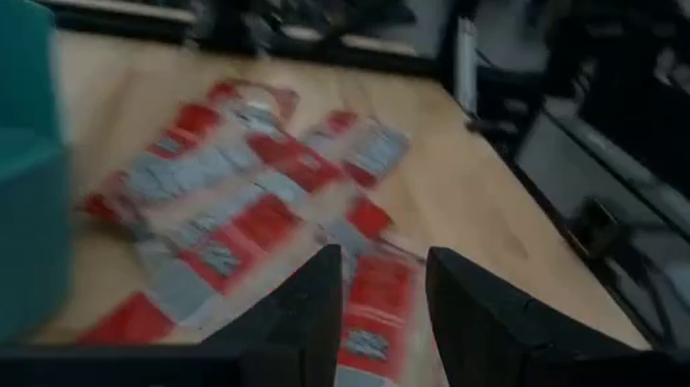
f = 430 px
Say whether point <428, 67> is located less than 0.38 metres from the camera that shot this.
No
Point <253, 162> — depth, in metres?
0.363 metres
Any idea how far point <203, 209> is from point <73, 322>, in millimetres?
103 millimetres
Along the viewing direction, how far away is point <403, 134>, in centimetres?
54.0 centimetres
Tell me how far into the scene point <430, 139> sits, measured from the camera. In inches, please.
21.6 inches
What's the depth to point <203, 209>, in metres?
0.304 metres
